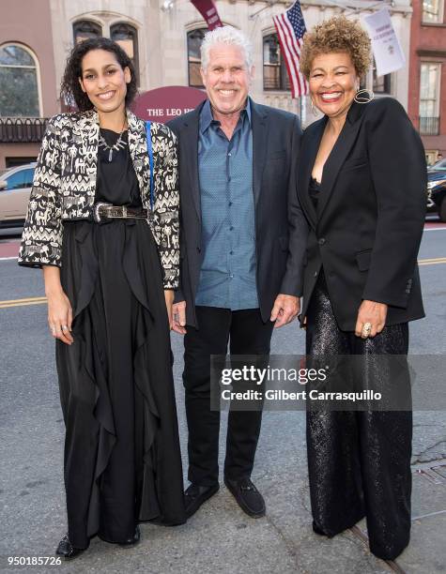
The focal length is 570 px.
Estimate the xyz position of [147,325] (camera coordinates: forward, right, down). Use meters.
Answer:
(2.45, -0.32, 0.17)

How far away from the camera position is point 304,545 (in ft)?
8.03

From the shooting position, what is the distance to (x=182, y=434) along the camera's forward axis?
11.6 ft

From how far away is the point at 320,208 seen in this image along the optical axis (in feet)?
7.67

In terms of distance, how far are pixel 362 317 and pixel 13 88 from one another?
1886 centimetres

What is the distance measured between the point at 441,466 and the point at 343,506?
2.70 ft

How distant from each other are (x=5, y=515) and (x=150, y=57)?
1899 centimetres

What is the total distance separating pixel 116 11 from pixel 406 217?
19.2m

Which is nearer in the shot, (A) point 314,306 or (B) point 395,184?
(B) point 395,184

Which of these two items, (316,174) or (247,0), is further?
(247,0)

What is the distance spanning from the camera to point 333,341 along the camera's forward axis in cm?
246

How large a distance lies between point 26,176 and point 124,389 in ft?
40.3

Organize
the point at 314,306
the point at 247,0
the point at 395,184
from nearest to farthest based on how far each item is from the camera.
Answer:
the point at 395,184
the point at 314,306
the point at 247,0

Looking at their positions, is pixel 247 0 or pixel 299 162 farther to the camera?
pixel 247 0

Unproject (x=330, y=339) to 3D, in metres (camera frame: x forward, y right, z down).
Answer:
(2.46, 0.46, 0.23)

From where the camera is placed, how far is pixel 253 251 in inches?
108

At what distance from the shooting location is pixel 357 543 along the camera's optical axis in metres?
2.46

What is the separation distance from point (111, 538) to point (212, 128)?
1901 mm

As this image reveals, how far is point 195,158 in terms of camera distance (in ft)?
8.65

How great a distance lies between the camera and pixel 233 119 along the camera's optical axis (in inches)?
106

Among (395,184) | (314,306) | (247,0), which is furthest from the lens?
(247,0)

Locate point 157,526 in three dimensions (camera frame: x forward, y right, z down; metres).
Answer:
(2.65, -0.30, 1.11)

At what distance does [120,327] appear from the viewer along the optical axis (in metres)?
2.38
